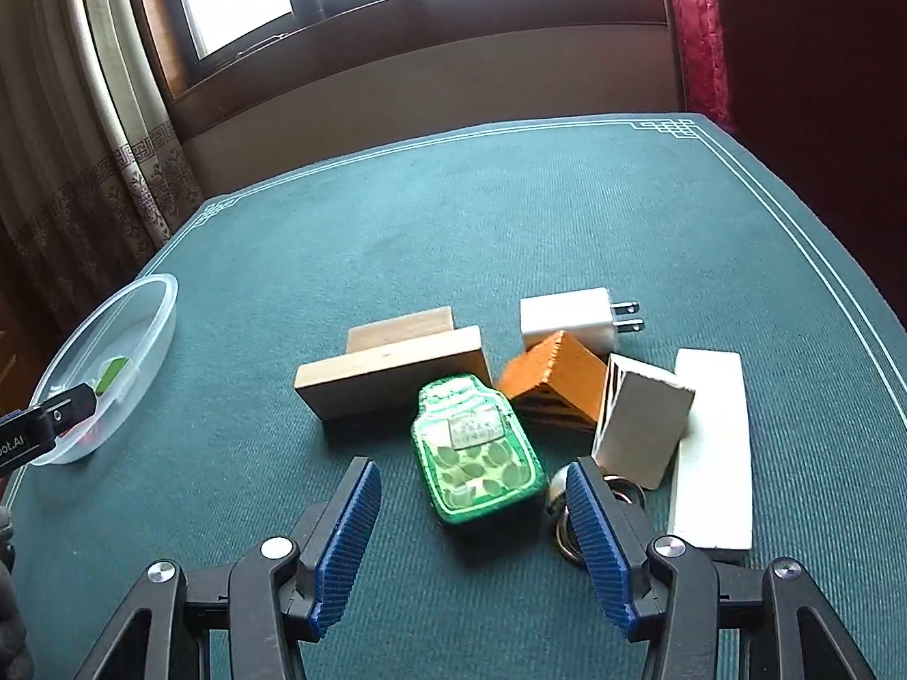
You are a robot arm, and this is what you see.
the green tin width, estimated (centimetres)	4.1
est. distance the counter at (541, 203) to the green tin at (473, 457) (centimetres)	22.9
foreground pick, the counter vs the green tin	green tin
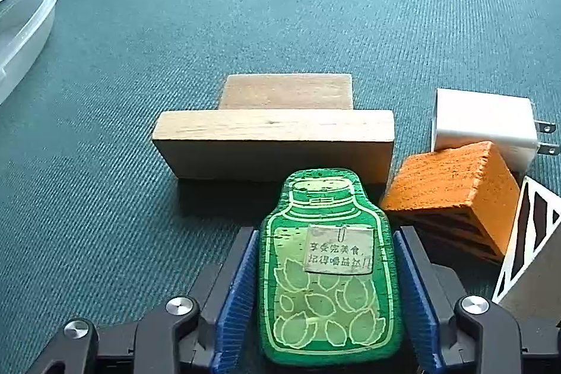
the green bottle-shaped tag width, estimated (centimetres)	4.1
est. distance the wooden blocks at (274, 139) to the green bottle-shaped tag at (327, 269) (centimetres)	4.7
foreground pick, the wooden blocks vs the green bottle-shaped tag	green bottle-shaped tag
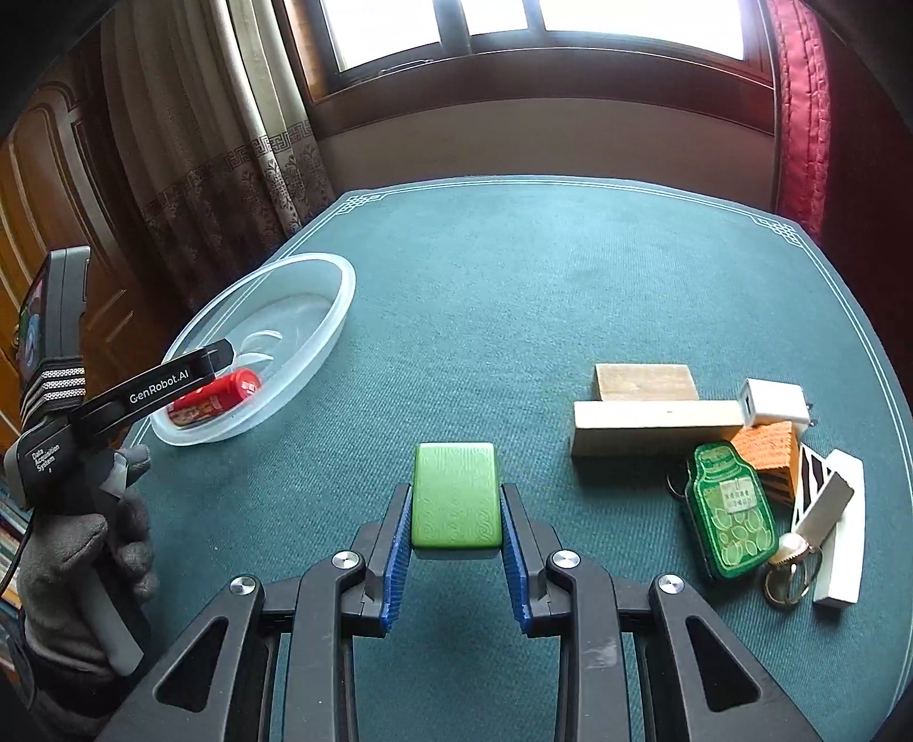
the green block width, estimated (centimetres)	2.8
